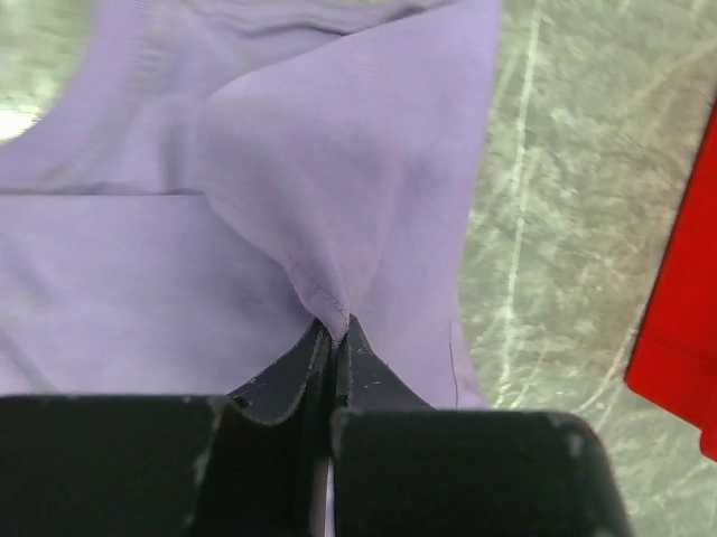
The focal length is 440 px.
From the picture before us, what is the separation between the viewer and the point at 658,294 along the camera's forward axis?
1.060 ft

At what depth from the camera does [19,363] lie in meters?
0.18

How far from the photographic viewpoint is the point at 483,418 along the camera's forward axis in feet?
0.11

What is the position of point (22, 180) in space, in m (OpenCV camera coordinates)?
(-0.125, -0.034, 0.162)

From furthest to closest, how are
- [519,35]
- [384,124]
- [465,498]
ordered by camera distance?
[519,35] > [384,124] > [465,498]

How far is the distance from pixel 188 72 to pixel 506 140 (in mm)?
168

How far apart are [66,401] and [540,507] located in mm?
35

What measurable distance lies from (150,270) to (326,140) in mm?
94

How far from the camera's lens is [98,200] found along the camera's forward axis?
0.566 feet

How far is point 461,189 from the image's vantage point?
0.736 feet

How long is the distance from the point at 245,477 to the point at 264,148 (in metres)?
0.16

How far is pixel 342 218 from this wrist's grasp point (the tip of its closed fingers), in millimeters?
67

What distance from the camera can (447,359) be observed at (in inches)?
9.94

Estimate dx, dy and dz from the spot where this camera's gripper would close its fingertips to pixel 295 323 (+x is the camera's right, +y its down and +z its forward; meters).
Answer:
(-0.024, 0.007, 0.061)

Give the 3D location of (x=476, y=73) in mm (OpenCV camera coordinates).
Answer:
(59, -98, 216)

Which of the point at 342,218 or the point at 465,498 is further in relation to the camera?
the point at 342,218

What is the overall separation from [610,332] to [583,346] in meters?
0.03

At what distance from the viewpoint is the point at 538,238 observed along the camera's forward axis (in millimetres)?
272

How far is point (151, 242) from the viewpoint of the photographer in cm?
18.3

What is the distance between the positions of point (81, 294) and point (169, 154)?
6.8cm

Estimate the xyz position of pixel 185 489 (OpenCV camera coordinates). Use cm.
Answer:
(-1.2, 1.5, 3.0)

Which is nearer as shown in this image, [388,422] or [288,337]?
[388,422]

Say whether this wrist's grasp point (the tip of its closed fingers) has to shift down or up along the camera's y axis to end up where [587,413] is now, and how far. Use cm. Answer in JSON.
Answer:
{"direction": "down", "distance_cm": 9.1}

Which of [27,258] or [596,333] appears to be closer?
[27,258]

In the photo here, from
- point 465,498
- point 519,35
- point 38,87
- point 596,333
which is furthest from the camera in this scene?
point 596,333

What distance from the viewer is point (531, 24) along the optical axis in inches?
9.25

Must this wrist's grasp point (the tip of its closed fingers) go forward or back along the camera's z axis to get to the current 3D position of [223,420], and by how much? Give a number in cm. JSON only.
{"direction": "back", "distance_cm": 11.2}
